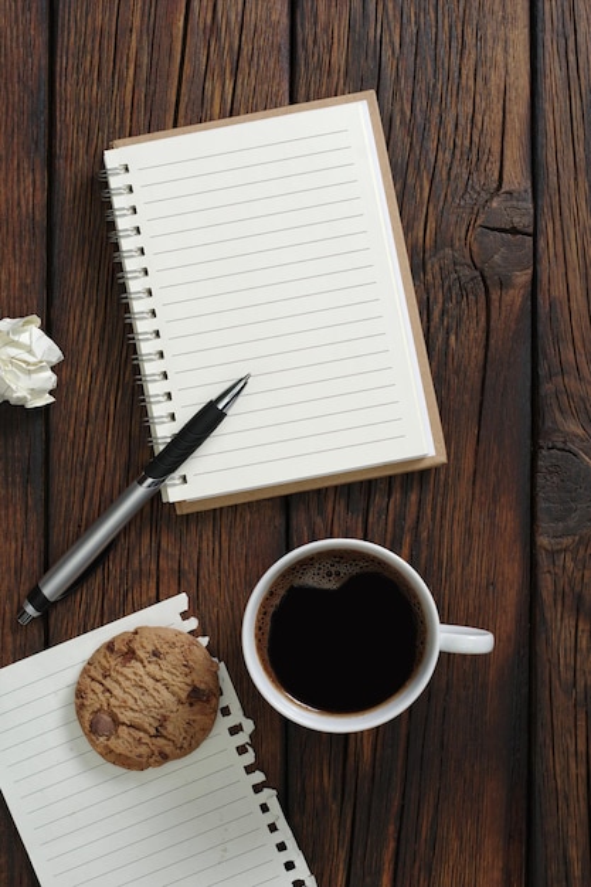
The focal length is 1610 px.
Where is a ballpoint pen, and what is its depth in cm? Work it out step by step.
Pixel: (128, 503)
Opposite edges: (20, 622), (247, 376)
Span in pixels = √((247 - 20)² + (622 - 376)²) = 335 px
True span ≈ 14.2 cm
Depth = focal length · true span / span in pixels = 1610 · 14.2 / 335 = 68.2 cm
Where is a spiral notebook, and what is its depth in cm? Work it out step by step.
Pixel: (274, 299)
Opposite edges: (226, 121), (322, 483)
Span in pixels = √((322 - 226)² + (483 - 121)²) = 375 px
True span ≈ 16.0 cm
Depth = focal length · true span / span in pixels = 1610 · 16.0 / 375 = 68.7 cm
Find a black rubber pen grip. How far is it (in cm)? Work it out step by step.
Pixel: (184, 442)
Opposite edges: (150, 476), (218, 408)
Span in pixels = √((218 - 150)² + (476 - 408)²) = 96 px
True span ≈ 4.0 cm
Depth = focal length · true span / span in pixels = 1610 · 4.0 / 96 = 67.1 cm
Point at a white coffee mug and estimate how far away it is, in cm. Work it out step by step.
Pixel: (362, 558)
Opposite edges: (243, 626), (492, 643)
Span in pixels = √((492 - 243)² + (643 - 626)²) = 250 px
True span ≈ 10.1 cm
Depth = focal length · true span / span in pixels = 1610 · 10.1 / 250 = 65.0 cm
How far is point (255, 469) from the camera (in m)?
0.683
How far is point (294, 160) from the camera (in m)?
0.688
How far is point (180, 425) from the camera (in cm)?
68.5
